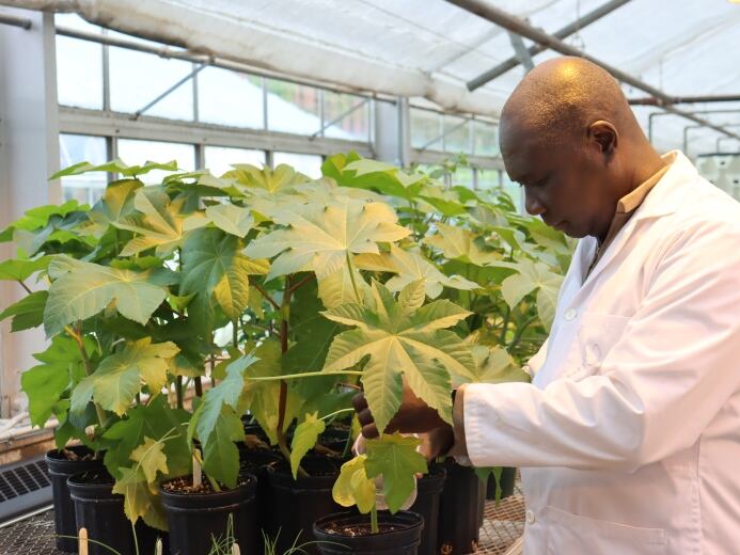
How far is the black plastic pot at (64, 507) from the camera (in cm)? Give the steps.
Edges: (63, 448), (76, 552)
True size ≈ 20.9 cm
Apparent size = √((76 - 63)² + (552 - 448)²) = 105 px
Focal length ≈ 950 px
Distance from the camera = focal length × true size / apparent size = 950 × 20.9 / 105 = 189.1 cm
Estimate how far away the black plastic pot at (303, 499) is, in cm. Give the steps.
Edges: (312, 454), (312, 554)
True size ≈ 18.3 cm
Apparent size = 554 - 454 = 100 px
Distance from the camera = focal length × true size / apparent size = 950 × 18.3 / 100 = 173.8 cm
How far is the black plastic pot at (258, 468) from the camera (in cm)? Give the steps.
Edges: (268, 447), (258, 528)
True size ≈ 15.4 cm
Apparent size = √((268 - 258)² + (528 - 447)²) = 82 px
Distance from the camera = focal length × true size / apparent size = 950 × 15.4 / 82 = 178.4 cm
